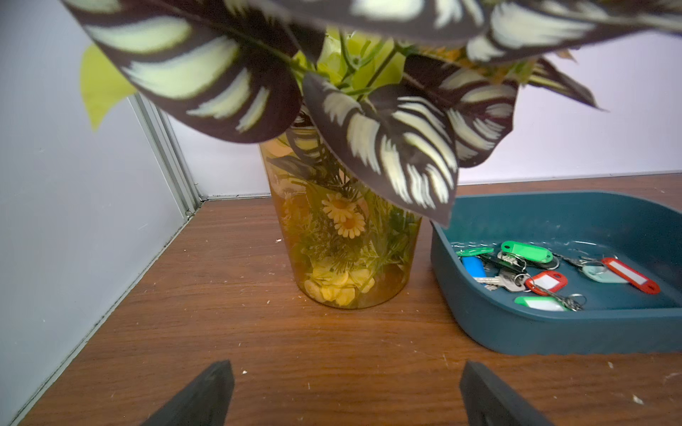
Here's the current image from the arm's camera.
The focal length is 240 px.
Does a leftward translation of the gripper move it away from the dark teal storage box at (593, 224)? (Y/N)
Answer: Y
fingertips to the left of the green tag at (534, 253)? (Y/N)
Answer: Y
